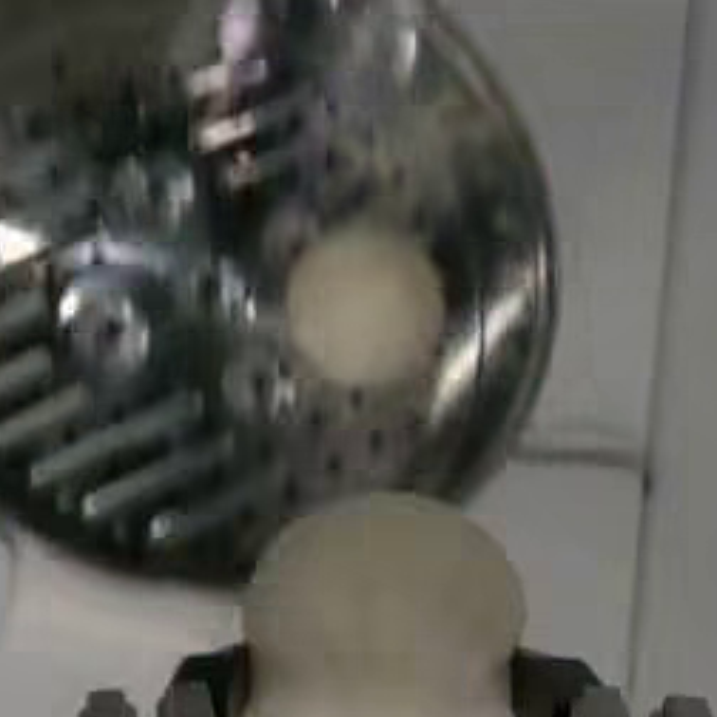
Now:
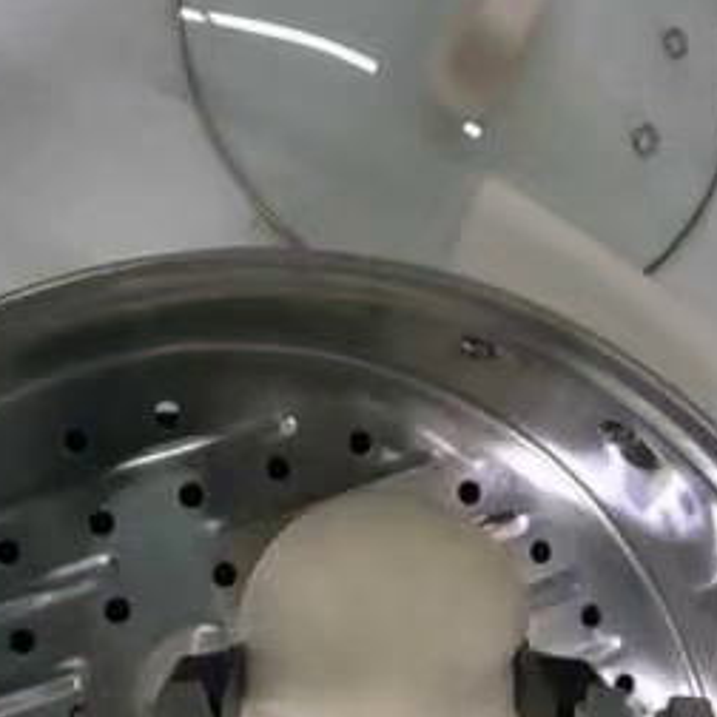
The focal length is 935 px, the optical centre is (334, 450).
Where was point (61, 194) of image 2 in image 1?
hidden
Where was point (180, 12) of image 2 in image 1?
out of view
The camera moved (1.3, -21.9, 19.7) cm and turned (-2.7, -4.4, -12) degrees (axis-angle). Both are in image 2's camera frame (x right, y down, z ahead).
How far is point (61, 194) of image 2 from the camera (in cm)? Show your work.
In image 1: hidden, so can't triangulate
Estimated depth ≈ 39.6 cm
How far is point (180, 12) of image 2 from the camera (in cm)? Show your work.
In image 1: out of view, so can't triangulate
Estimated depth ≈ 41.0 cm
